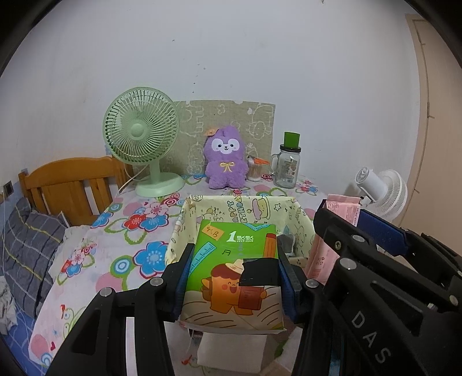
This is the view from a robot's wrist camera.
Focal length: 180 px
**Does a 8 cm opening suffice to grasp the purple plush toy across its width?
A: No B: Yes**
A: No

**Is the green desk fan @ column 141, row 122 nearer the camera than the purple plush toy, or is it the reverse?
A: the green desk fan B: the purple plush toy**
A: the green desk fan

